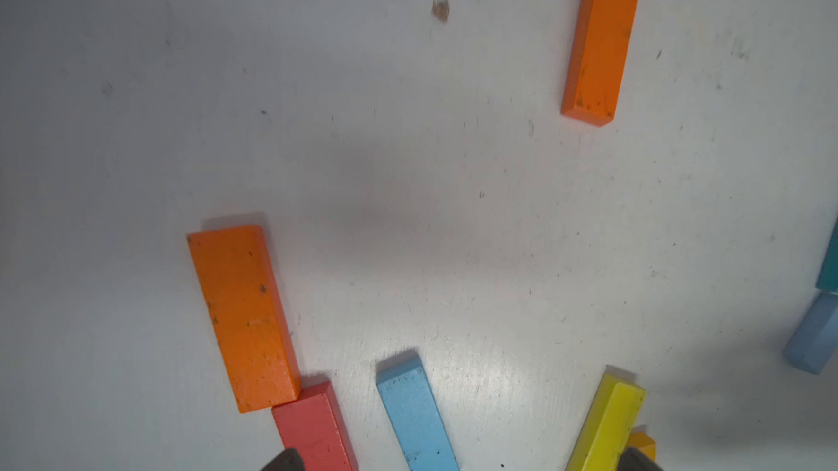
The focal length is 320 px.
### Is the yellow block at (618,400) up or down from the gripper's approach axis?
down

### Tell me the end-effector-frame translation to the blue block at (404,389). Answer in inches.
0.9 inches to the left, 2.1 inches down and 3.1 inches forward

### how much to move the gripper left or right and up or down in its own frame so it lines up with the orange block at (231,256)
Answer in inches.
4.2 inches to the left and 1.0 inches up

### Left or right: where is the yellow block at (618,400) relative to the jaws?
right

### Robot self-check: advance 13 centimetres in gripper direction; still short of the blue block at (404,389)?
no

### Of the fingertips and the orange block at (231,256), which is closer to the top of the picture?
the orange block at (231,256)

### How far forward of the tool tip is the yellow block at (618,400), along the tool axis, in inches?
4.1 inches

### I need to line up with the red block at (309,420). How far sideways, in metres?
0.076 metres to the left

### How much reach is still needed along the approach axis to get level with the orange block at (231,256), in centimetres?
8.3 centimetres

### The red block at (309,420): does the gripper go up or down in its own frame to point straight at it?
down

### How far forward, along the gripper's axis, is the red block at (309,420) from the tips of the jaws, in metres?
0.064 metres

